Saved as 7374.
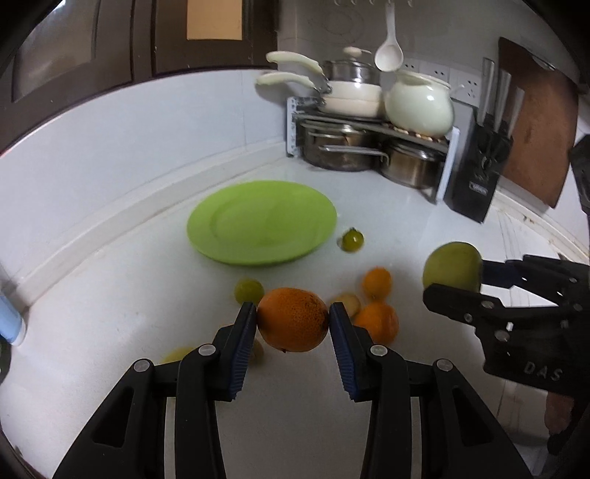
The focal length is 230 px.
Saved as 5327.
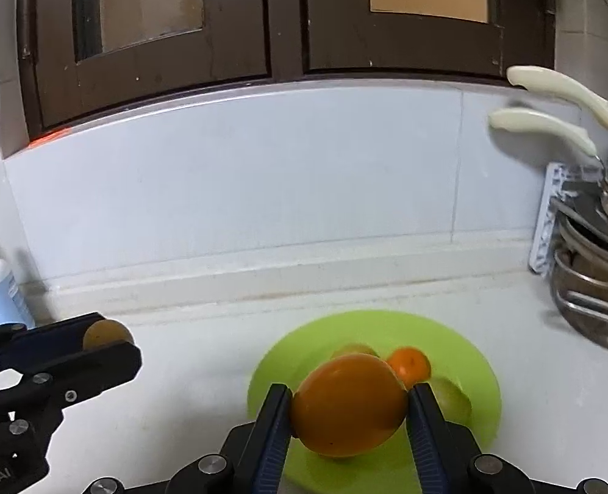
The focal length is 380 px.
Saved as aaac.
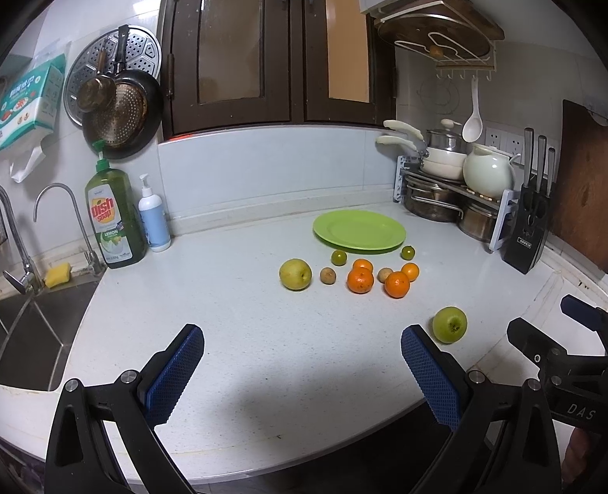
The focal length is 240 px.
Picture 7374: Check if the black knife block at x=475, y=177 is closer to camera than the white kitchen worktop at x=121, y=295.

no

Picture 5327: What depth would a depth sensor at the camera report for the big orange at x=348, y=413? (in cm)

Depth: 10.1 centimeters.

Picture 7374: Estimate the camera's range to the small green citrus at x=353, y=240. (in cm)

It's about 28.0 centimeters away.

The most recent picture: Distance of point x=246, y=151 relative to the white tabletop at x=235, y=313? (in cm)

Close to 42.2 centimeters.

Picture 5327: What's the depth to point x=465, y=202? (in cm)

I'd estimate 44.8 centimeters.

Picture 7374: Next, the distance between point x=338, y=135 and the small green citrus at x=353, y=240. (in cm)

roughly 29.2 centimeters

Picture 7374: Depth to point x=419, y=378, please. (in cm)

I'd estimate 6.1 centimeters.

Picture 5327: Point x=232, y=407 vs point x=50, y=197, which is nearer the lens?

Point x=232, y=407, by the look of it.

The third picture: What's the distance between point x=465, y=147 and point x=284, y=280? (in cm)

Just about 66.6 centimeters.

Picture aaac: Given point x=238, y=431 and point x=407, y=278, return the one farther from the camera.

Probably point x=407, y=278.

